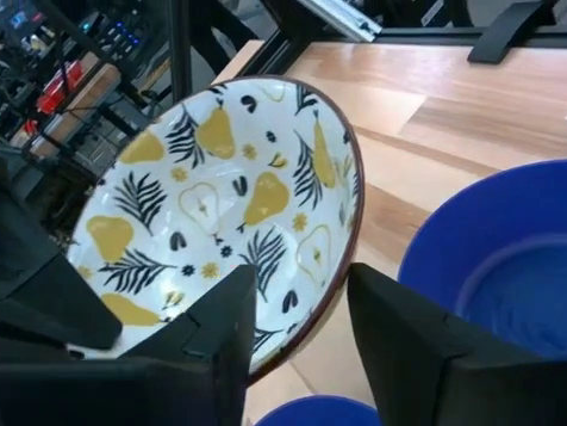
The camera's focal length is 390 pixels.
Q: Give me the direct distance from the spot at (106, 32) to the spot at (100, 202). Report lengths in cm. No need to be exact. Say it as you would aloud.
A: Two hundred thirty-eight centimetres.
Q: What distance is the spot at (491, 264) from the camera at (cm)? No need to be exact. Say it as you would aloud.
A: Twenty-one centimetres.
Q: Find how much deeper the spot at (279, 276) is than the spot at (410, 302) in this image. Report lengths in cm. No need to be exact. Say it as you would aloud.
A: Seven centimetres.
